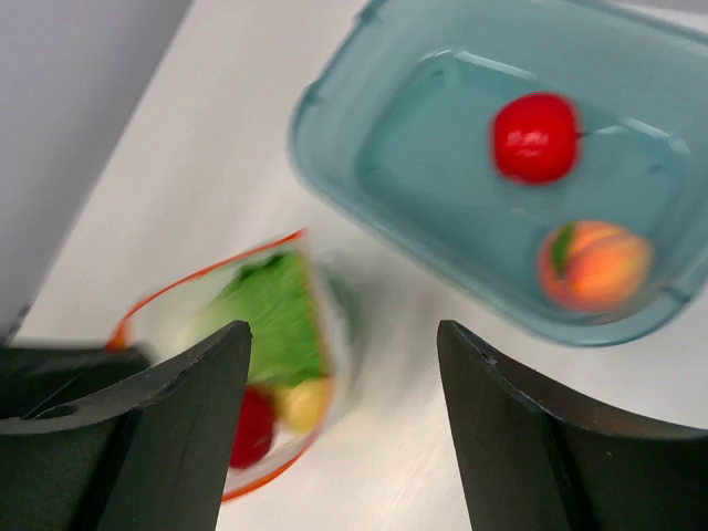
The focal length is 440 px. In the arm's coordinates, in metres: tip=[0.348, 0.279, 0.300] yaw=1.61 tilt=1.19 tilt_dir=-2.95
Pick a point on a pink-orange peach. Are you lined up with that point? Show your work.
Pink-orange peach: at (592, 267)
Spot straight below the gripper: (452, 371)
Offset right in the picture ≈ 0.116 m
Offset up in the picture ≈ 0.069 m
Picture right, in the arm's axes = (cos(yaw), sin(yaw)) = (cos(1.61), sin(1.61)) = (-0.039, 0.999)
Picture up, in the arm's axes = (-sin(yaw), cos(yaw)) = (-0.999, -0.039)
Move = offset right × picture right + offset up × picture up = 0.116 × (-0.039, 0.999) + 0.069 × (-0.999, -0.039) = (-0.073, 0.113) m
New position = tip + move = (0.348, 0.279) + (-0.073, 0.113) = (0.275, 0.392) m
Distance to move = √((-0.073)² + 0.113²) = 0.135 m
Lined up (within 0.02 m)? 0.135 ≥ 0.02, so no
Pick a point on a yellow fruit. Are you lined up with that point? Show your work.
Yellow fruit: at (304, 402)
Spot straight below the gripper: (452, 371)
Offset right in the picture ≈ -0.102 m
Offset up in the picture ≈ -0.026 m
Picture right, in the arm's axes = (cos(yaw), sin(yaw)) = (cos(1.61), sin(1.61)) = (-0.039, 0.999)
Picture up, in the arm's axes = (-sin(yaw), cos(yaw)) = (-0.999, -0.039)
Move = offset right × picture right + offset up × picture up = -0.102 × (-0.039, 0.999) + (-0.026) × (-0.999, -0.039) = (0.030, -0.101) m
New position = tip + move = (0.348, 0.279) + (0.030, -0.101) = (0.378, 0.178) m
Distance to move = √(0.030² + (-0.101)²) = 0.105 m
Lined up (within 0.02 m)? 0.105 ≥ 0.02, so no
